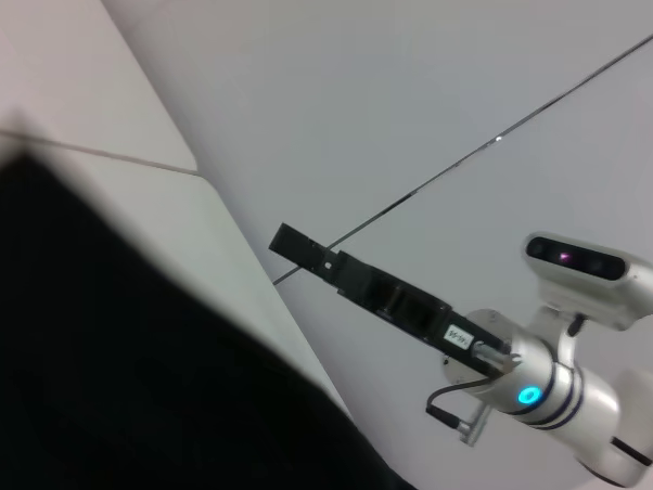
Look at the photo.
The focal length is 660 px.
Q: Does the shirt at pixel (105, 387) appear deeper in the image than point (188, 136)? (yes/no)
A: no
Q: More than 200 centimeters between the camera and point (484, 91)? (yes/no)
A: no
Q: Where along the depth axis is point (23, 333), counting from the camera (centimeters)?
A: Around 37.1 centimeters.
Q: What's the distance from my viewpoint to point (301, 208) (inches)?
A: Point (301, 208) sits about 32.1 inches away.
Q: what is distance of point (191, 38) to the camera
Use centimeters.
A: Its depth is about 83.4 centimeters.
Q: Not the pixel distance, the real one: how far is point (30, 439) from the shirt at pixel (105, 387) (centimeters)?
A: I'd say 8.0 centimeters.
